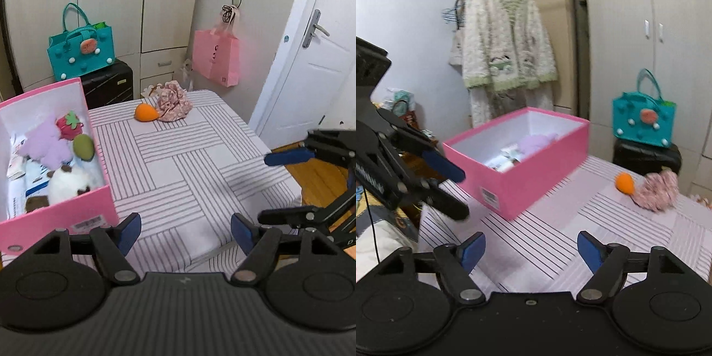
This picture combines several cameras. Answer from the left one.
Would the pink flowery scrunchie at pixel column 174, row 104 go between two walls 10 centimetres apart? Answer yes or no.

yes

What's the spatial distance between the white fluffy toy at pixel column 69, row 185 and the pink box at pixel column 45, row 222? No need to be exact. Write numbers in words.

seven centimetres

Looking at this photo, what's the depth of the small orange ball at pixel column 145, row 112? No need to be exact. Write numbers in words.

forty-three centimetres

Work out whether the white fluffy toy at pixel column 69, row 185 or the purple plush toy at pixel column 45, row 144 is the more distant one.

the purple plush toy

How far is the pink flowery scrunchie at pixel column 174, row 104 from where the picture was taken? No need to be exact. Write numbers in words.

forty-six centimetres

